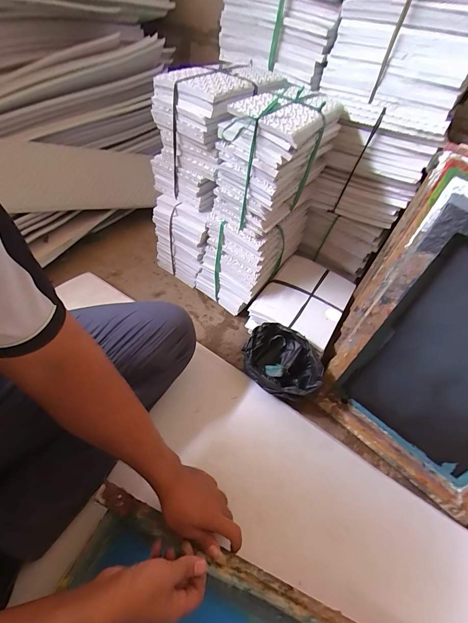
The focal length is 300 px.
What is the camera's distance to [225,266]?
740 millimetres

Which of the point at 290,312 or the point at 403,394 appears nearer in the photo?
the point at 403,394

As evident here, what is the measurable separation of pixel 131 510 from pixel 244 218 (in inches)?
22.58

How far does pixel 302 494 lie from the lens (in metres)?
0.535

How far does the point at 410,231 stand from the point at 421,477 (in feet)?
1.558

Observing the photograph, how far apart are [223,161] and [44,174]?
497mm

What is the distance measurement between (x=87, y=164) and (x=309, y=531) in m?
1.007

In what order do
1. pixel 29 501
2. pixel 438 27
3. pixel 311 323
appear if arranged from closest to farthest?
pixel 29 501 < pixel 438 27 < pixel 311 323

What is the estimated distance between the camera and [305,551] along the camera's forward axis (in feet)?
1.592

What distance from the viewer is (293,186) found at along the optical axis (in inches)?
25.80

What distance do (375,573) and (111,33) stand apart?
1361mm

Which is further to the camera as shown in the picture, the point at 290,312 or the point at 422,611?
the point at 290,312

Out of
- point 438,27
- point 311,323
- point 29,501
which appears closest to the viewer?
point 29,501

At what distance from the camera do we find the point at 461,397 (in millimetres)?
545

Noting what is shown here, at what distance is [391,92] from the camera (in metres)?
0.603

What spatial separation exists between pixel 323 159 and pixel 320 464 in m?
0.692

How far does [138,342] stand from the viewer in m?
0.504

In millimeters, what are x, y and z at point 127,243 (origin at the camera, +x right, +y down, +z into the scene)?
(-325, -209, 917)

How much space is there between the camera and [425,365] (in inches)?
22.27

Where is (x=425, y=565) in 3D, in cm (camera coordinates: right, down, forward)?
(31.1, 41.4, 49.0)

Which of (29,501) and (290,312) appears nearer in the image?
(29,501)

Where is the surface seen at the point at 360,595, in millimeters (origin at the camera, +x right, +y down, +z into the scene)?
(193, 435, 460)

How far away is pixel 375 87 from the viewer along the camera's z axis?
0.622 m
